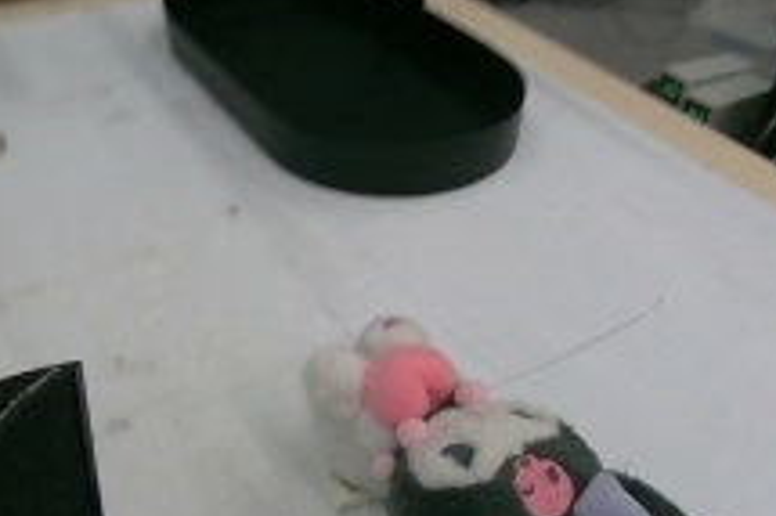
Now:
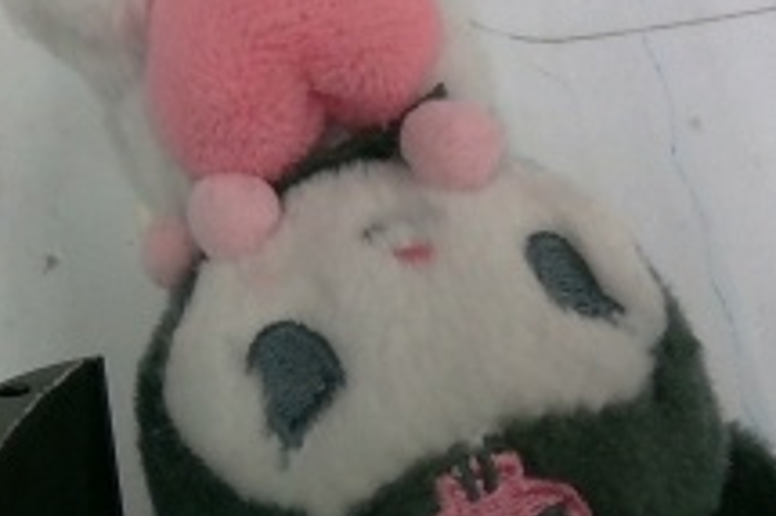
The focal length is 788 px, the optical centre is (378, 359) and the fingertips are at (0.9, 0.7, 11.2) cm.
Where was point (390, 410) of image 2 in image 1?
[492, 451]
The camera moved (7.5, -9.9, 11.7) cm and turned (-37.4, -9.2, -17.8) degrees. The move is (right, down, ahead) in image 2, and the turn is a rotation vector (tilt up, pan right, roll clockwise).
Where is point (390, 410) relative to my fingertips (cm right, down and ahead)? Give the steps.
Same point in image 1: (492, 451)
Lens distortion: small
Without the rotation = (492, 451) rotated by (37.4, 9.2, 17.8) degrees = (705, -45)
Parallax in y = -45 - 410 = -455 px
Pixels from centre = -45 - 359 = -404 px
Depth = (focal length * move down - pixels from centre * move ahead) / parallax = (788 * (-9.9) - (-404) * 11.7) / (-455) = (-7801.2 - (-4726.8)) / (-455) = -3074.4 / (-455) = 6.8 cm
Right of the camera = (x - centre x) * depth / focal length = (390 - 378) * 6.8 / 788 = 0.1 cm
Down from the camera = (y - centre y) * depth / focal length = (410 - 359) * 6.8 / 788 = 0.4 cm
Offset = (right, down, depth) - fingertips = (0.1, 0.4, 6.8) - (0.9, 0.7, 11.2) = (-0.8, -0.3, -4.4) cm
Between the fingers? maybe
